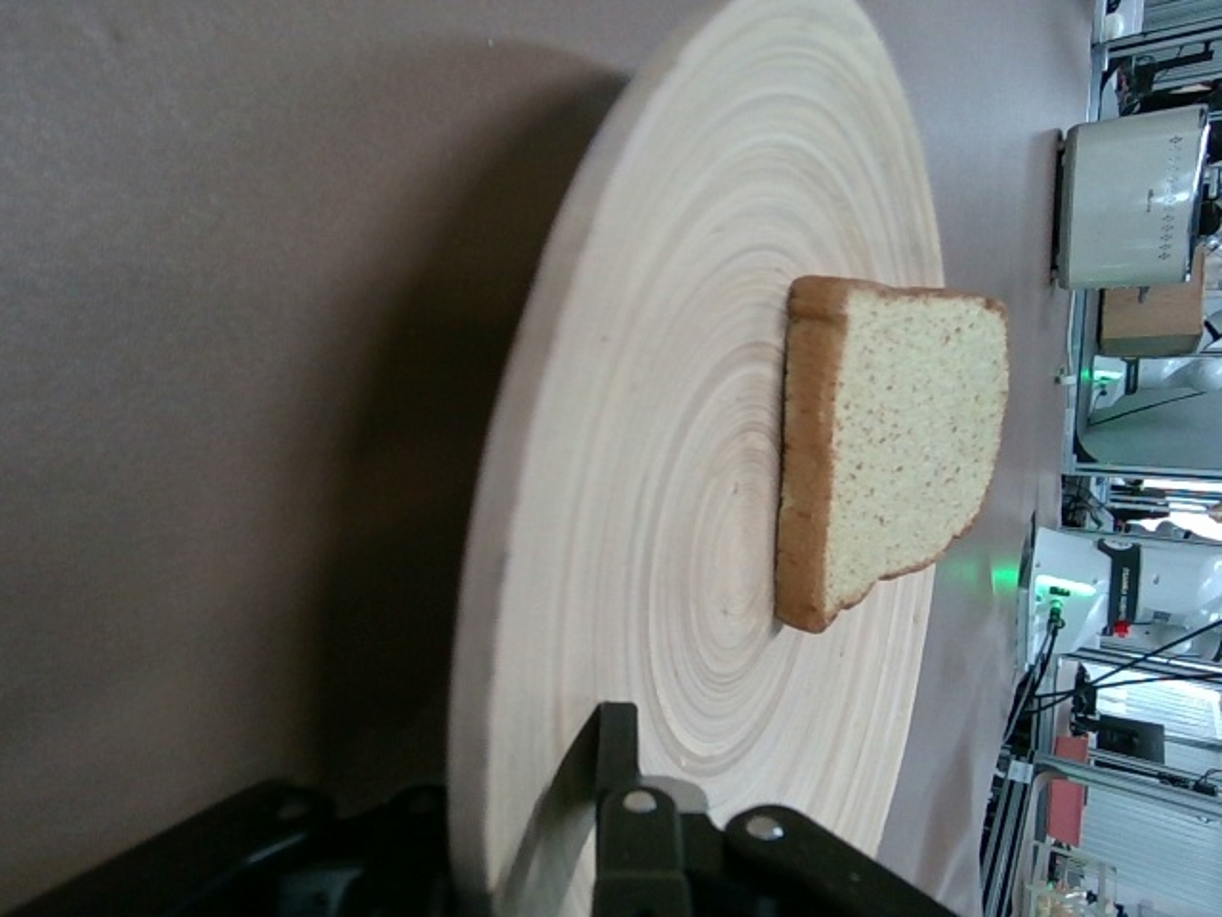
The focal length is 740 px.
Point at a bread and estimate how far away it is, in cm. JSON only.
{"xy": [890, 438], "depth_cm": 25.6}
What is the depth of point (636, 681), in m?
0.179
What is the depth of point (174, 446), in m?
0.103
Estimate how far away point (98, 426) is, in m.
0.095
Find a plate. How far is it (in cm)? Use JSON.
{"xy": [669, 478], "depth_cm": 18.5}
